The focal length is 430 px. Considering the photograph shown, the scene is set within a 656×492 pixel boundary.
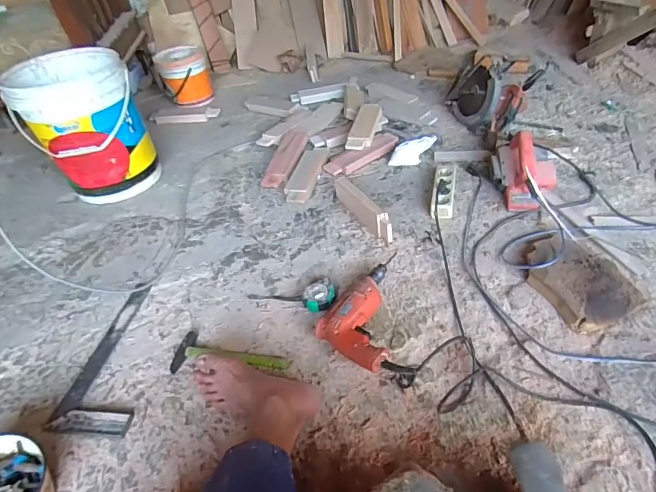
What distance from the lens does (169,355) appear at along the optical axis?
0.92 metres

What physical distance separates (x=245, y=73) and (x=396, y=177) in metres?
1.16

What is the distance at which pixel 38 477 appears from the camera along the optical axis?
2.348 feet

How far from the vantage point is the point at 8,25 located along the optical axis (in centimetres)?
137.9

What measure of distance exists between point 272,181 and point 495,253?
27.63 inches

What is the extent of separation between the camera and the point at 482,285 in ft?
3.00

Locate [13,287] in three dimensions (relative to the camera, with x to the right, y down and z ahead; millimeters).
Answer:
(-795, 107, 1156)

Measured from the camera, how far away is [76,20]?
1.49 meters

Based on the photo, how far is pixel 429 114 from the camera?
150.3 cm

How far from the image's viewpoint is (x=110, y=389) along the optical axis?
870 millimetres

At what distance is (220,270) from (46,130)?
63.4 centimetres

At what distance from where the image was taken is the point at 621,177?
1.10 m

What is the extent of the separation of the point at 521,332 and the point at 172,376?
2.305 ft

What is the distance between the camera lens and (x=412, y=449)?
0.70 m

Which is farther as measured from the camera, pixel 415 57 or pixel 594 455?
pixel 415 57

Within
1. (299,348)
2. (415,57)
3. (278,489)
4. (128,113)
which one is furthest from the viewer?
(415,57)

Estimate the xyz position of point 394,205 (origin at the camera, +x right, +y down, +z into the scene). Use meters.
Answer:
(0.185, -0.109, 1.150)

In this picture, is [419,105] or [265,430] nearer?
[265,430]

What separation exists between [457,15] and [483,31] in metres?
0.14

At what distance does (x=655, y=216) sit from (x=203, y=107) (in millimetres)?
1630

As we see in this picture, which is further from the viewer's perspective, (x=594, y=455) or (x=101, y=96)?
(x=101, y=96)

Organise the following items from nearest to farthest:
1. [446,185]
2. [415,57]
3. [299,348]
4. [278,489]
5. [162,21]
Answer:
1. [278,489]
2. [299,348]
3. [446,185]
4. [415,57]
5. [162,21]

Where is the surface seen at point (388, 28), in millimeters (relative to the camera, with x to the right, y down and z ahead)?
(284, -1003, 1945)
